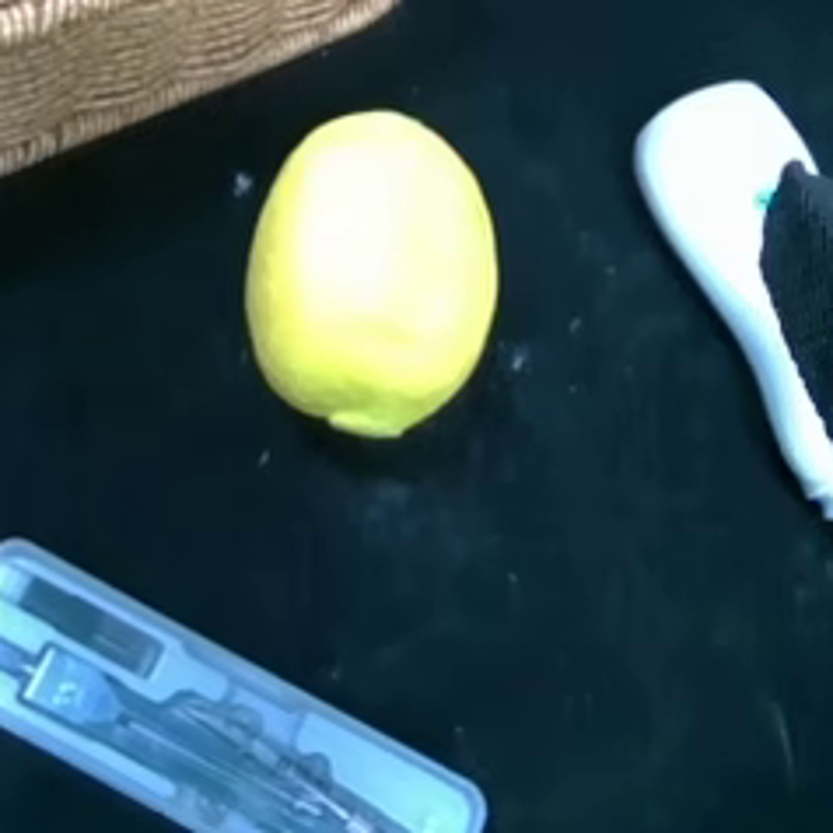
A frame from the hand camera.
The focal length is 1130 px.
the lemon depth value (mm) = 256
depth of the case (mm) = 250
the lemon_width (mm) = 60
